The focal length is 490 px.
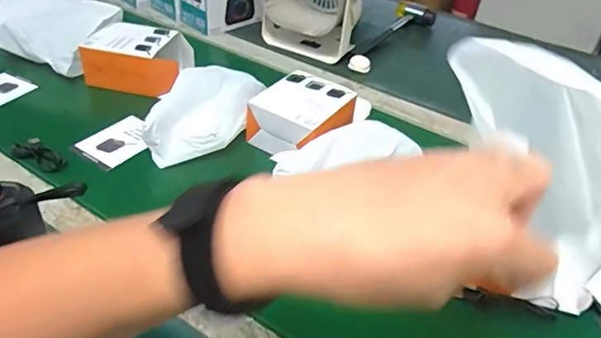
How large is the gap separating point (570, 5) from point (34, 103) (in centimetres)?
230.8

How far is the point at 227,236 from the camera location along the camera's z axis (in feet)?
0.675

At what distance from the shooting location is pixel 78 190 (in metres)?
0.387

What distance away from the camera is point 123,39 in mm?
727

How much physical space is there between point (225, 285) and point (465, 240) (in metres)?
0.097

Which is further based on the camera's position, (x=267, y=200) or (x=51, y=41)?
(x=51, y=41)

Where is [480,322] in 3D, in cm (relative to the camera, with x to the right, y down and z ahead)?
(17.1, 14.6, 46.4)

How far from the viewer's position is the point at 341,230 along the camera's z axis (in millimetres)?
193

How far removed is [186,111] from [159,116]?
0.124 ft

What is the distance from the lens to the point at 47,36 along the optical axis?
72.9 centimetres

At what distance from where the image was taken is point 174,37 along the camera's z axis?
2.434 ft

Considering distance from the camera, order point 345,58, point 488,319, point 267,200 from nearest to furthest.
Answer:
point 267,200 < point 488,319 < point 345,58

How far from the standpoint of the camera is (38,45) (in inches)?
28.19

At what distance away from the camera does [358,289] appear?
7.61 inches

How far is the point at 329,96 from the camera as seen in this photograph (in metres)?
0.638

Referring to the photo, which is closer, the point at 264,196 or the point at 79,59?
the point at 264,196

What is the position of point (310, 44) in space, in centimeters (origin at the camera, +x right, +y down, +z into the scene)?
(1.8, -22.9, 89.5)

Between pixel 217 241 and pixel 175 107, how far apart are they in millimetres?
430

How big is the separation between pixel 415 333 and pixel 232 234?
33.7 cm

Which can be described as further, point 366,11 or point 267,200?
point 366,11

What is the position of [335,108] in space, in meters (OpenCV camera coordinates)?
(0.044, -0.077, 0.622)

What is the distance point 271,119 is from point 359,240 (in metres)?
0.414

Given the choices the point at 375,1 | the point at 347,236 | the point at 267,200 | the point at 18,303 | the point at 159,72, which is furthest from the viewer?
the point at 375,1
